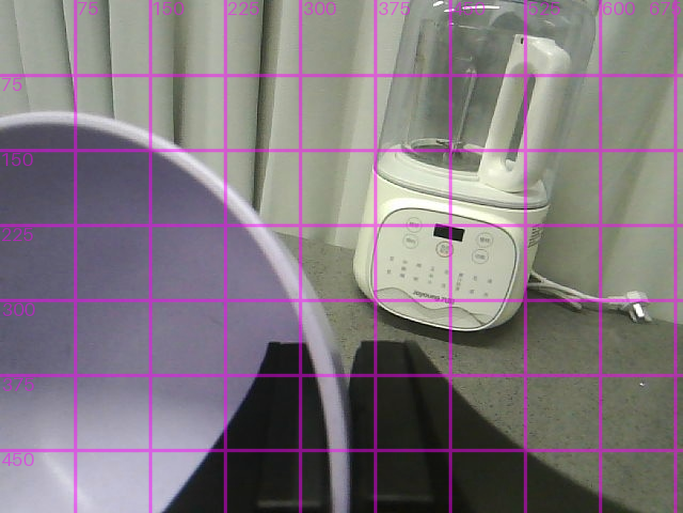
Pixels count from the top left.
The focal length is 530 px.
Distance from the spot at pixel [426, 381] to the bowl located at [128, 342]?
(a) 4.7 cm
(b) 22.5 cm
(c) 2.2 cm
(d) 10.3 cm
d

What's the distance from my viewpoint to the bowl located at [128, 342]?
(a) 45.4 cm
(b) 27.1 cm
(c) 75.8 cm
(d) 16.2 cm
d

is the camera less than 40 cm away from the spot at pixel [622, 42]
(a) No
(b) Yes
a

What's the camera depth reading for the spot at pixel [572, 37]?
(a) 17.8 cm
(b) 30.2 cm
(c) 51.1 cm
c

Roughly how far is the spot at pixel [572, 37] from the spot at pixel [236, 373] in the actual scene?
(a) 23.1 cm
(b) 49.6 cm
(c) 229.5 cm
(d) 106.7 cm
b

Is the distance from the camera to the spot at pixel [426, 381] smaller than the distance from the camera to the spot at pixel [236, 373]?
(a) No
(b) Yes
b

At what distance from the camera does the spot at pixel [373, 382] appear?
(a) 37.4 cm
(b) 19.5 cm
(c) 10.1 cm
c

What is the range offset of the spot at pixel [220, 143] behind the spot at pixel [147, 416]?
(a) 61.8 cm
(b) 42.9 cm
a

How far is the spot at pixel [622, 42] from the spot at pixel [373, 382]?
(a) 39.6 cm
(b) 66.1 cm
b

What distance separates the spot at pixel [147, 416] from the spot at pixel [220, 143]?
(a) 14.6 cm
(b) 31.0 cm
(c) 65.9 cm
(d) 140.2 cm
c

